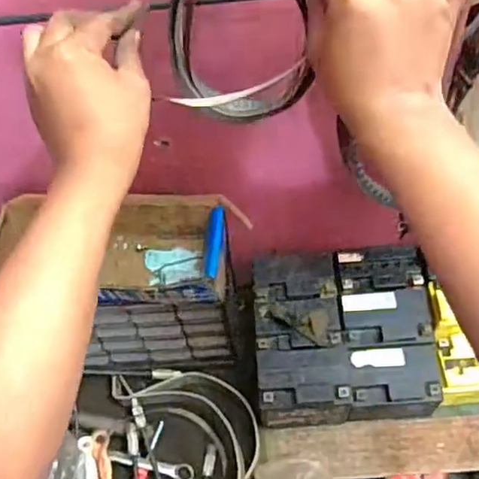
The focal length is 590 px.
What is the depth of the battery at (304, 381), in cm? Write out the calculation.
Edges: (258, 386), (351, 387)
Actual size ≈ 11.8 cm
Size in pixels = sqrt((351 - 258)^2 + (387 - 386)^2) = 93 px
Depth = focal length * actual size / size in pixels = 590 * 11.8 / 93 = 74.9 cm
